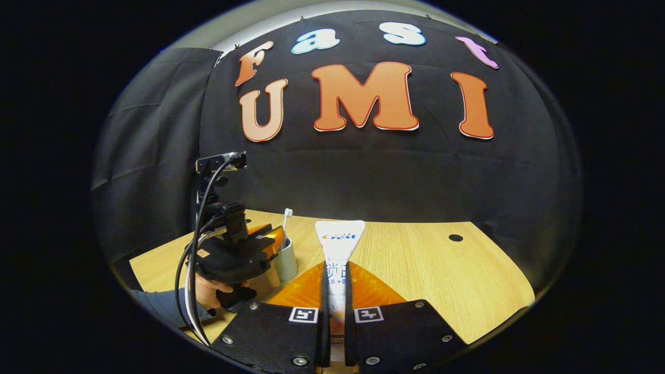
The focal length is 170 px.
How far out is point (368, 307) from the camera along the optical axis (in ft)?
0.212

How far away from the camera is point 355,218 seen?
0.619 m

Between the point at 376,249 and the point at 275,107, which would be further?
the point at 275,107

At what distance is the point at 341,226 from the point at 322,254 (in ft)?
0.844

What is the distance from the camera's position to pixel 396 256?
0.361 m

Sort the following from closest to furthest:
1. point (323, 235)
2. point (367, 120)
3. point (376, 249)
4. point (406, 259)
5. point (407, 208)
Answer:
point (323, 235) → point (406, 259) → point (376, 249) → point (367, 120) → point (407, 208)

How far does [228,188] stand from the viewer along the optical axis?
0.814m

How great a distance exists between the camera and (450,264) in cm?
28.3

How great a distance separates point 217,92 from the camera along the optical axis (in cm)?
64.1

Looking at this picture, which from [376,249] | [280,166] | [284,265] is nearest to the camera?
[284,265]

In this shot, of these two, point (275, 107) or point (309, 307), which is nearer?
point (309, 307)

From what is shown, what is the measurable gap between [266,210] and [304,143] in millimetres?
411

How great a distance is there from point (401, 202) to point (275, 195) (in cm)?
53.0

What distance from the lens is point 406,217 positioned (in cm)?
55.0

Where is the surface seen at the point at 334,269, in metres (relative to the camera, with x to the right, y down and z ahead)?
(0.000, 0.073, 0.124)

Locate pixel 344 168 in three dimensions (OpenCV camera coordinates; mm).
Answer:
(34, -93, 575)

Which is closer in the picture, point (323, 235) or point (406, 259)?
point (323, 235)

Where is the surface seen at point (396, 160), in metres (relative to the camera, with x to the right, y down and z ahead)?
(0.201, -0.114, 0.501)

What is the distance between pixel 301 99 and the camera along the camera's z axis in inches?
21.17

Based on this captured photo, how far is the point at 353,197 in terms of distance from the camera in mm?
596

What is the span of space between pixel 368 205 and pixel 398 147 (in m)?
0.254

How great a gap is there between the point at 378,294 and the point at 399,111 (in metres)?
0.534

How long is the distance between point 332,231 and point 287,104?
62.6cm
